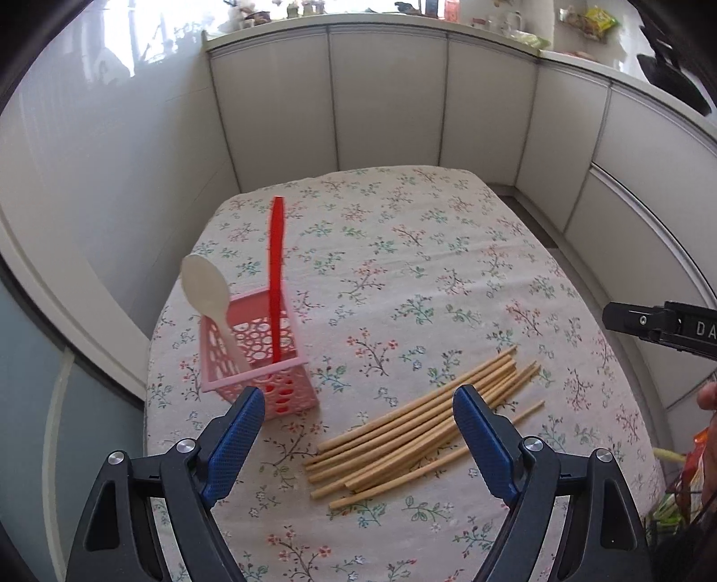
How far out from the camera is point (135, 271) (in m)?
0.381

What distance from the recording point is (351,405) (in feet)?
0.838

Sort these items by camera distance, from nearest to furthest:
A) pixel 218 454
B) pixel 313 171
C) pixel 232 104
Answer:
pixel 218 454 → pixel 232 104 → pixel 313 171

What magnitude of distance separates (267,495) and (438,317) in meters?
0.263

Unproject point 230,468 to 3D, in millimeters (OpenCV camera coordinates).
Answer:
(-42, 50, 72)

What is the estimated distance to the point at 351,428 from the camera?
241 millimetres

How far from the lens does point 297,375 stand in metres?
0.194

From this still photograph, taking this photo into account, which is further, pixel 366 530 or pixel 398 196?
pixel 398 196

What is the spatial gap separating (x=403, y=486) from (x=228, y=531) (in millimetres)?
169

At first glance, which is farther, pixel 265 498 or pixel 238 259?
pixel 238 259

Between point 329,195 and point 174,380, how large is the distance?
416mm

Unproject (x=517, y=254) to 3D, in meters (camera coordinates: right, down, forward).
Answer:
(0.255, -0.098, 0.389)

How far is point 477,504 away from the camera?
0.622 ft

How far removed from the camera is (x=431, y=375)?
10.70 inches

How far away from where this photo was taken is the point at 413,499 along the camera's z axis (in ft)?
0.651

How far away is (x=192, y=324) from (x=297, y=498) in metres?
0.250

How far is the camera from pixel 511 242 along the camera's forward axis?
40.5 cm

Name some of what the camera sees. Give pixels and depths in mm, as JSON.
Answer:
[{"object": "red utensil", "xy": [276, 269], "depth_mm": 194}, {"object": "white spoon", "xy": [206, 287], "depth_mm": 183}, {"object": "pink basket", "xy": [269, 385], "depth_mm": 189}, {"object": "chopsticks", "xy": [425, 425], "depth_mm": 235}, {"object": "flowered cloth", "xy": [403, 278], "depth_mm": 361}]
